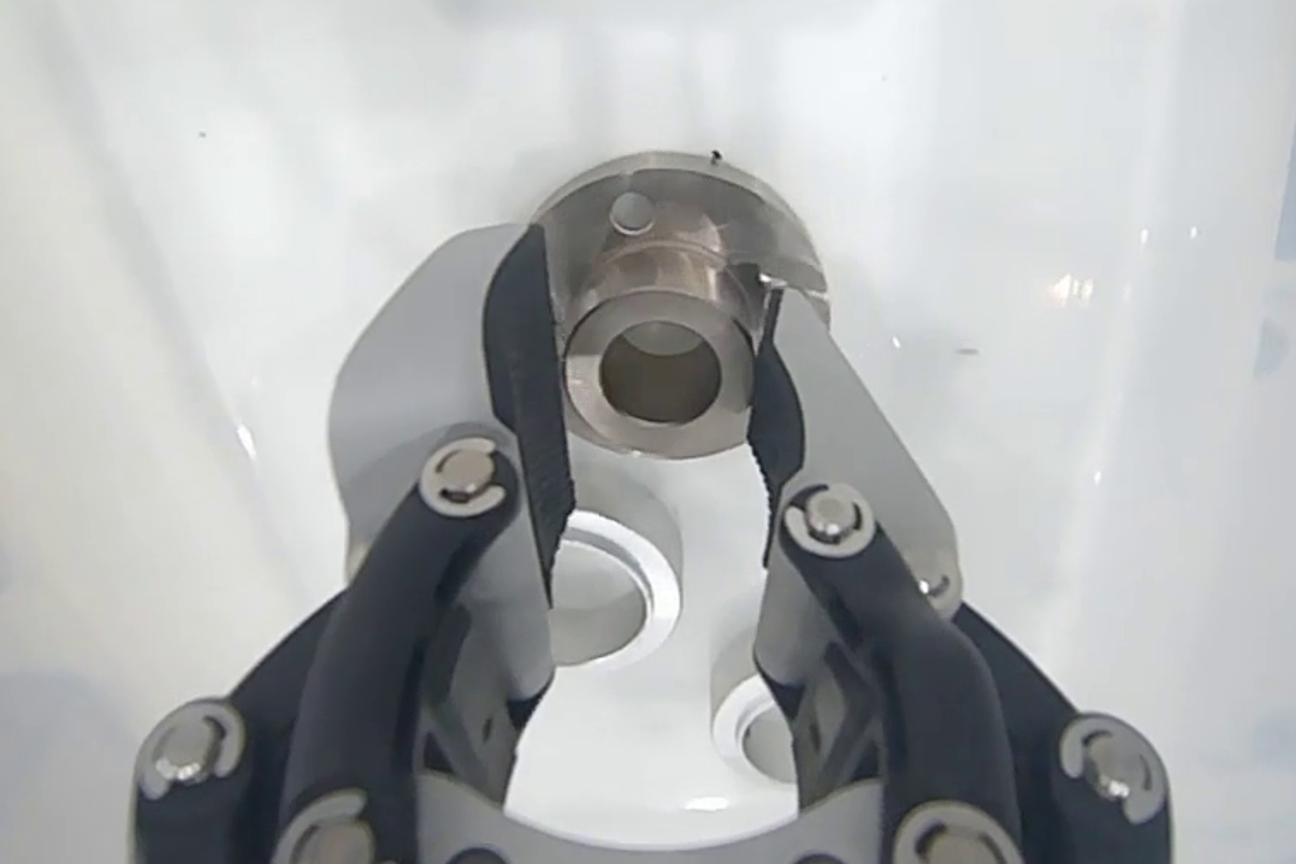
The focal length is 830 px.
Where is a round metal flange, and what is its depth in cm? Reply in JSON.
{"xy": [670, 252], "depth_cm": 12.7}
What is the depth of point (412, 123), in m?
0.14
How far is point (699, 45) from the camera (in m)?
0.13
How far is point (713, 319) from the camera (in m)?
0.12
